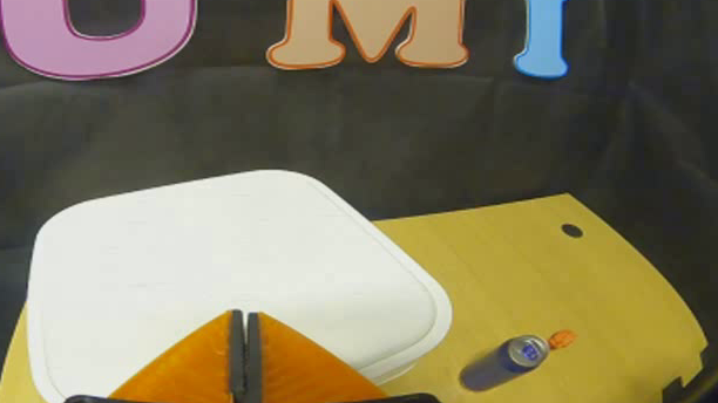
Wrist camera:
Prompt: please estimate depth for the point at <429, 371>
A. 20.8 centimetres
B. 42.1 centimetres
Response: B

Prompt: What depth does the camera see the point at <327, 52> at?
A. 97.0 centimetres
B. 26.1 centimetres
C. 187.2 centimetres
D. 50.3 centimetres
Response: D

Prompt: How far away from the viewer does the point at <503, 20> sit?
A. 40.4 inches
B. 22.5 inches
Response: B

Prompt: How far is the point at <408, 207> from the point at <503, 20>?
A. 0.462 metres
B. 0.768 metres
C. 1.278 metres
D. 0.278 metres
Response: A

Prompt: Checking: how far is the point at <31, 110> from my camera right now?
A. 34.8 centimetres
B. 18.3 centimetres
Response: A

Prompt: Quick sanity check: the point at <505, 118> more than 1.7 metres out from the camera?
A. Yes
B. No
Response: B

